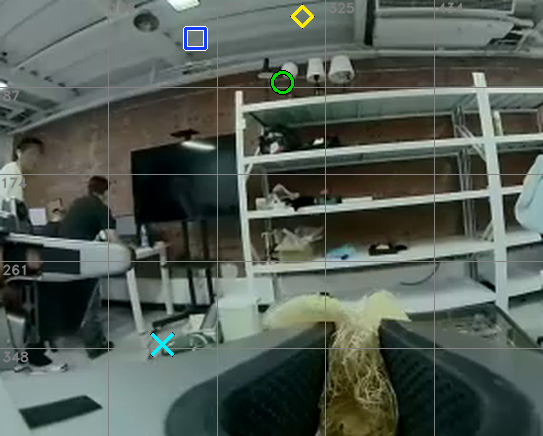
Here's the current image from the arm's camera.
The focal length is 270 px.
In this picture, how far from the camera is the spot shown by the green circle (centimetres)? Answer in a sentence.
The camera is 275 cm from the spot shown by the green circle.

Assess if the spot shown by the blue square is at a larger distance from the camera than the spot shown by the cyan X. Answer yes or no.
Yes.

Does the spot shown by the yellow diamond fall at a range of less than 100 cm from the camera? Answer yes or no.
No.

